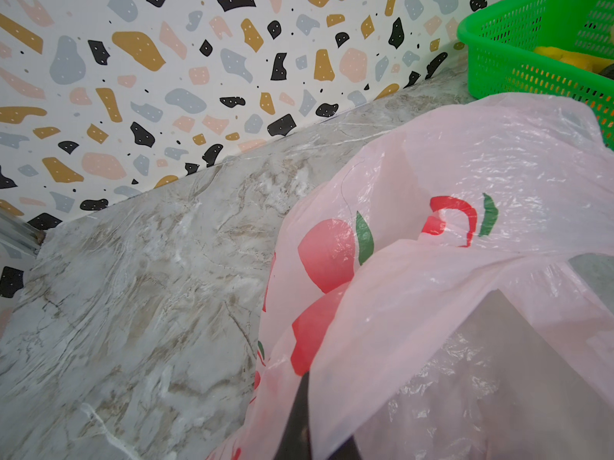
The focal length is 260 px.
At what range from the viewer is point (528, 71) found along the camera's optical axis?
32.6cm

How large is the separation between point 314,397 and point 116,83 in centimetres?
52.8

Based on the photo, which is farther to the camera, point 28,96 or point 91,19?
point 28,96

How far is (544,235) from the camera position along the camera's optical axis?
12.9 centimetres

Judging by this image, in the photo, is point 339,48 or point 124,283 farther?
point 339,48

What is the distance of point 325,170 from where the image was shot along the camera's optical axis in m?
0.430

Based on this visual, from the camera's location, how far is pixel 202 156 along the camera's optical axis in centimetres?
53.8

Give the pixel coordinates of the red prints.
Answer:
[328,255]

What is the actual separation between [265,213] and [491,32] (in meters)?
0.473

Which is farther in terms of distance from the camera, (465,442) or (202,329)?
(202,329)

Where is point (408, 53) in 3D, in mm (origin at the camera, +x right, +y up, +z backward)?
(206, 329, -521)

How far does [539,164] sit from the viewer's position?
13.6 cm

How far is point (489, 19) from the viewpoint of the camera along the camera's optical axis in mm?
419

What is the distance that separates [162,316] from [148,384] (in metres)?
0.075

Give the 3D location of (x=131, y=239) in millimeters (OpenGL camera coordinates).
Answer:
(-288, -16, -442)

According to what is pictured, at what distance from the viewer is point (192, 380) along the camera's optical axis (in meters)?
0.277

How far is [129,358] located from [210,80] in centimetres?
41.0

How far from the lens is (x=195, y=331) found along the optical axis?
0.312 meters
